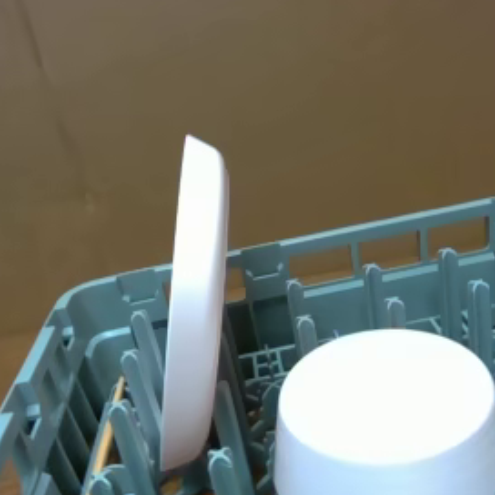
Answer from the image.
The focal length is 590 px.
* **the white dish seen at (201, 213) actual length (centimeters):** 15
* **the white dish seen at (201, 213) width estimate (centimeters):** 2
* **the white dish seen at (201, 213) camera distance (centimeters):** 26
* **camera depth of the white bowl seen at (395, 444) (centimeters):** 24
